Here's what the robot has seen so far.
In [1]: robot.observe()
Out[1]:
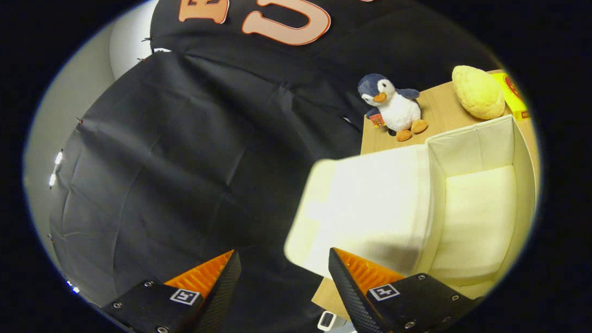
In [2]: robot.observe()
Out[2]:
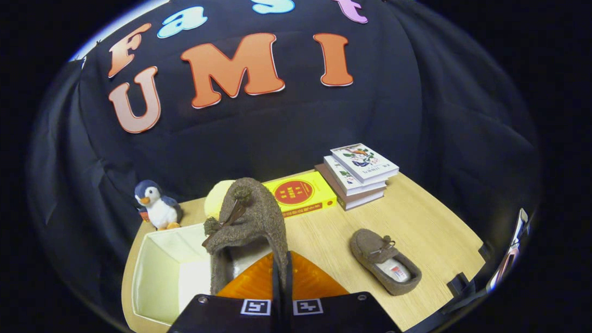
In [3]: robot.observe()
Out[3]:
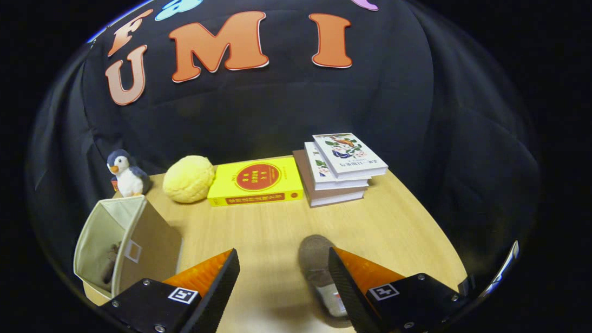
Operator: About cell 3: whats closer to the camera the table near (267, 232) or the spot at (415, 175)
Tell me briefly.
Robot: Closer: the table near (267, 232)
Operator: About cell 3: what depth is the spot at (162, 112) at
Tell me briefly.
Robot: The spot at (162, 112) sits about 52.2 cm away.
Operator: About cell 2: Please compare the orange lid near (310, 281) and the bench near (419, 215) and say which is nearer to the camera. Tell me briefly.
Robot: The orange lid is closer.
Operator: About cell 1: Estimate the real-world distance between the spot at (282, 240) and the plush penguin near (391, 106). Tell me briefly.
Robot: It's about 64.9 cm.
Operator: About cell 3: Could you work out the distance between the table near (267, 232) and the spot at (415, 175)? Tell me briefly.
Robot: Around 89.0 cm, point to point.
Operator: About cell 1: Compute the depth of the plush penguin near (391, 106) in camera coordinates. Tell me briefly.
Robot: Close to 40.5 cm.
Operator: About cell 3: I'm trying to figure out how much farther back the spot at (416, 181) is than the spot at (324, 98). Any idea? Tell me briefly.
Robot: It's 25.9 cm deeper.
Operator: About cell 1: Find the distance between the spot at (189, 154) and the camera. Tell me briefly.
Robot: About 58.2 cm.
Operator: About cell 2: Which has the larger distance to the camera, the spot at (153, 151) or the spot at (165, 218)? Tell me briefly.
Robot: The spot at (153, 151) sits farther back.
